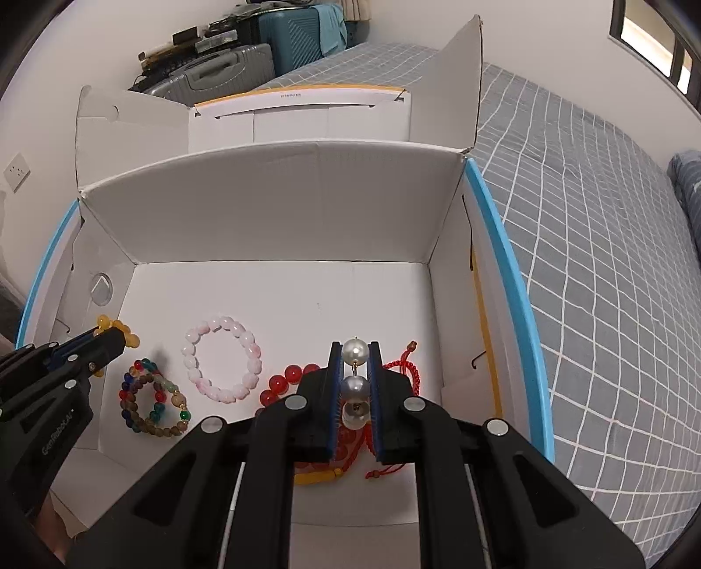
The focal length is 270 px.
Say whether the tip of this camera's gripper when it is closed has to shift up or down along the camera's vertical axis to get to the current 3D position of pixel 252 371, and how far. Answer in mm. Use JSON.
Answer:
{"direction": "down", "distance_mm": 30}

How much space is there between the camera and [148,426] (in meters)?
0.151

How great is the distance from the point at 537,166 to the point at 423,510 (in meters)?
0.552

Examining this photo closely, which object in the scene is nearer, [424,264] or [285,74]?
[424,264]

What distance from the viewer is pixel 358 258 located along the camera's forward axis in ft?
0.786

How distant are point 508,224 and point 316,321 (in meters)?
0.251

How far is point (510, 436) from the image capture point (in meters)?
0.057

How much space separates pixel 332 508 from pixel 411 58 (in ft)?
3.642

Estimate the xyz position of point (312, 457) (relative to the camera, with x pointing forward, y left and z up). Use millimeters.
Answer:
(62, 12, -47)

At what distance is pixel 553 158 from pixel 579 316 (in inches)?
16.38

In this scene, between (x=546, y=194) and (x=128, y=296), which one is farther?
(x=546, y=194)

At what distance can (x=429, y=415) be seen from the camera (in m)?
0.069

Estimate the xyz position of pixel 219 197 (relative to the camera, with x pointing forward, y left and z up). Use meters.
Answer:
(0.174, 0.102, 0.065)

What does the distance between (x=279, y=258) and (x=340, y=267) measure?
0.187 ft

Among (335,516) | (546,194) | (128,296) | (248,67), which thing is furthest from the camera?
(248,67)

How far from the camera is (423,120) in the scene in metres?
0.261

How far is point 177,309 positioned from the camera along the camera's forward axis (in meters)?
0.214

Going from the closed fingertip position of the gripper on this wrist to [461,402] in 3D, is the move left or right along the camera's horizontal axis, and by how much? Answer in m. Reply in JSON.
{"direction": "right", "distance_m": 0.064}

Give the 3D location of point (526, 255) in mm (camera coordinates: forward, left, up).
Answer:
(260, -189, 33)

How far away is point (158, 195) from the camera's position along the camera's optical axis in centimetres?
16.3

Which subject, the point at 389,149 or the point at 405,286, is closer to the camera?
the point at 389,149

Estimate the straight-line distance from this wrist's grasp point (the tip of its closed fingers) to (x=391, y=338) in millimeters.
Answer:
83

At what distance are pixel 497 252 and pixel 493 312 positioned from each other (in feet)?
0.093

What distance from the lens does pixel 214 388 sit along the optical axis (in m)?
0.180

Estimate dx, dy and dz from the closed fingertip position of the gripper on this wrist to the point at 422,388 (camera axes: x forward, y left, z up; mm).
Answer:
(58, -47, -41)

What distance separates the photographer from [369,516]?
13.7 centimetres

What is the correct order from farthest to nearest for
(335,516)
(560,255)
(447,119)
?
(560,255) → (447,119) → (335,516)
